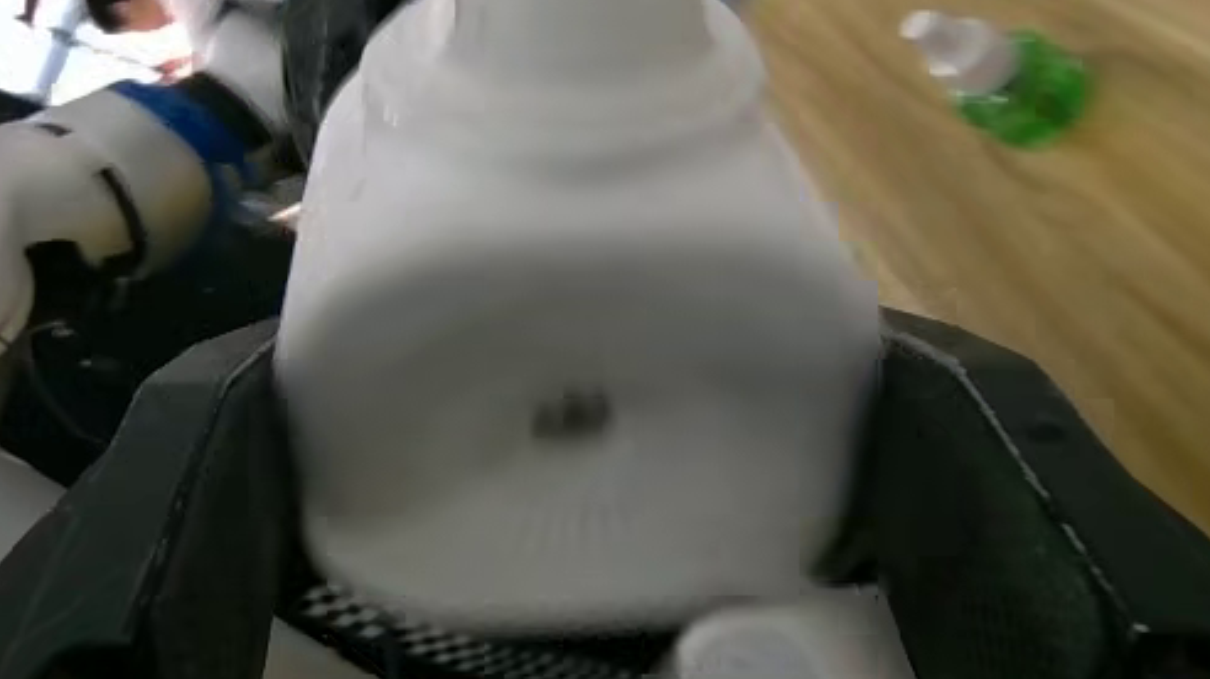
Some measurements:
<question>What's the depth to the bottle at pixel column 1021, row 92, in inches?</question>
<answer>15.8 in.</answer>
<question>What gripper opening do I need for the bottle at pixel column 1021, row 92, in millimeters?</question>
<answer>44 mm.</answer>
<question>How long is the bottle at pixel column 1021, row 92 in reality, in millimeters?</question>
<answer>88 mm.</answer>
